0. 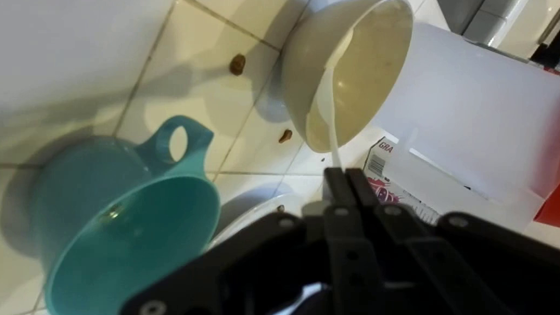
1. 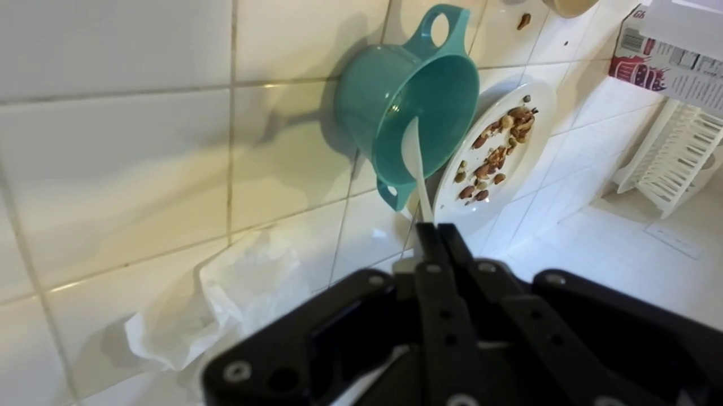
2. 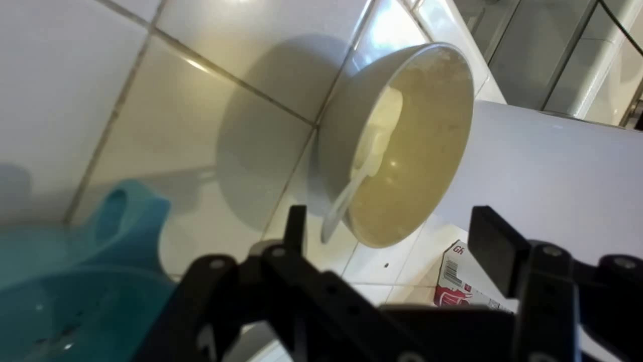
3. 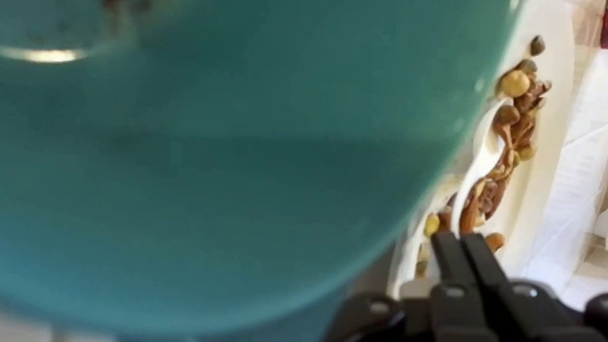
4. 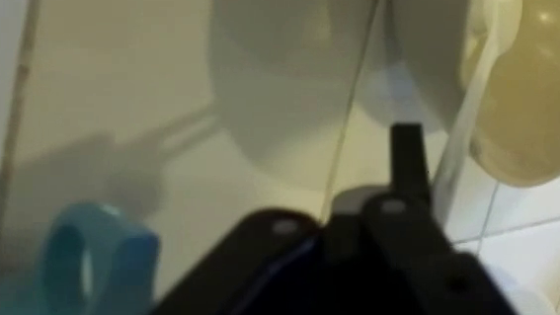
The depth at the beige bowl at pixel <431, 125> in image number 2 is 26.0 centimetres.
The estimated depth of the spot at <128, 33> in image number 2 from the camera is 14.7 centimetres.
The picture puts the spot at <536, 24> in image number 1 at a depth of 41.3 centimetres.
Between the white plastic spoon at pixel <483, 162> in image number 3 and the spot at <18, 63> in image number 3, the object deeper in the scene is the white plastic spoon at pixel <483, 162> in image number 3.
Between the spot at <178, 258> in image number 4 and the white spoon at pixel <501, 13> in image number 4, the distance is 14.1 centimetres.
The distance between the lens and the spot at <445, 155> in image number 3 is 8.8 centimetres.
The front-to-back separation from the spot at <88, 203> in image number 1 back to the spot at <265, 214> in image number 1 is 9.2 centimetres.
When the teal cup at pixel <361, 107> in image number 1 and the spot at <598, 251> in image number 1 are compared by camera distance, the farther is the spot at <598, 251> in image number 1.
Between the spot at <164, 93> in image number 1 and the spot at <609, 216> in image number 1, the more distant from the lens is the spot at <609, 216> in image number 1.
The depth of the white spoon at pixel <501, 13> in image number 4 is 25.5 centimetres.
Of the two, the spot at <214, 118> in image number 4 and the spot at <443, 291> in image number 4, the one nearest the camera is the spot at <443, 291> in image number 4.
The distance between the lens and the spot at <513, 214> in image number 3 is 32.5 centimetres.
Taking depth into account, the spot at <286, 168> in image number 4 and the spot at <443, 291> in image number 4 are 15.0 centimetres apart.
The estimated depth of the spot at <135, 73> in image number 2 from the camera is 15.4 centimetres.
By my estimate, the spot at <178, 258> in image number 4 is 22.9 centimetres from the camera.
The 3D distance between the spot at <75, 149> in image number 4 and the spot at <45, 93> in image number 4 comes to 1.8 centimetres.
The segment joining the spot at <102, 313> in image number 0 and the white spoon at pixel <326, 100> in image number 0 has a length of 18.2 centimetres.
